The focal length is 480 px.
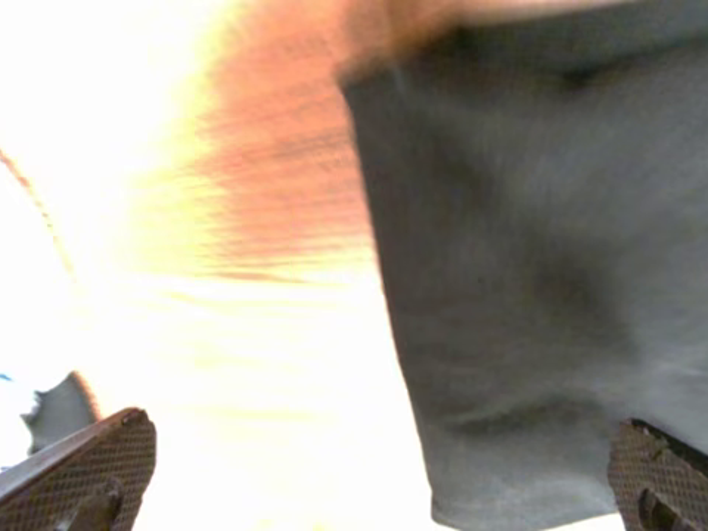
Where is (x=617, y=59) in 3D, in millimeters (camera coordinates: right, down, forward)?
(65, -51, 113)

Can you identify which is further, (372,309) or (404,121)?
(372,309)

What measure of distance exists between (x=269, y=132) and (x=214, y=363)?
11.0 cm

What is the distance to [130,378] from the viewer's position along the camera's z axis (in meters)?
0.231

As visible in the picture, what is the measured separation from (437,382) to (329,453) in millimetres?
74

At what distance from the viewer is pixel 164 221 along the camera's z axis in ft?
0.576

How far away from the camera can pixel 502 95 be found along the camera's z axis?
0.124 metres

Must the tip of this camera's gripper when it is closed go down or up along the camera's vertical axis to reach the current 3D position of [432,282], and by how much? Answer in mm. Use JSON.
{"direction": "up", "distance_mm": 28}

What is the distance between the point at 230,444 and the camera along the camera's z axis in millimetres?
241

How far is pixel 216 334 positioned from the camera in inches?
7.90

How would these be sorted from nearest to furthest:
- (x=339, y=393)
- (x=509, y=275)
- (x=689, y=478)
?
(x=689, y=478), (x=509, y=275), (x=339, y=393)

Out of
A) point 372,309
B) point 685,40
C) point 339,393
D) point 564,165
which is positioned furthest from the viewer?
point 339,393

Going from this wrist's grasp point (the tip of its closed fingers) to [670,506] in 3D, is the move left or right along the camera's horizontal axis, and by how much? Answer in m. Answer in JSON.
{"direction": "right", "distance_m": 0.046}

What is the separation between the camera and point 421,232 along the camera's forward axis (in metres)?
0.152

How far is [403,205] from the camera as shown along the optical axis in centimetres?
14.8

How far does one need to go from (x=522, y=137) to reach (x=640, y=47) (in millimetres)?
34

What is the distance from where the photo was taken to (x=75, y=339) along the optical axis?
22.5 cm

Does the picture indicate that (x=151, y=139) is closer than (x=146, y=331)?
Yes

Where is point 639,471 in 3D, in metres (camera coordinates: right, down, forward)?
(0.051, 0.037, 0.082)

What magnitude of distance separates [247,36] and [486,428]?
0.539 feet

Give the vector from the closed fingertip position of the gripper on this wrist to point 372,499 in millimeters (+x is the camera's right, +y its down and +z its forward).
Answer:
(4, 83, 143)

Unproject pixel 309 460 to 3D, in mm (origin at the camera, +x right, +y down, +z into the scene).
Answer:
(-21, 94, 233)

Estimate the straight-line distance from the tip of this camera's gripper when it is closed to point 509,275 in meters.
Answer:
0.079

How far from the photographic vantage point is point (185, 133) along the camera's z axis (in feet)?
0.506

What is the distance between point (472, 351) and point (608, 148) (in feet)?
0.273

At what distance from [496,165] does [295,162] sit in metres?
0.061

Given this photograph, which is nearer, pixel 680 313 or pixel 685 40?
pixel 685 40
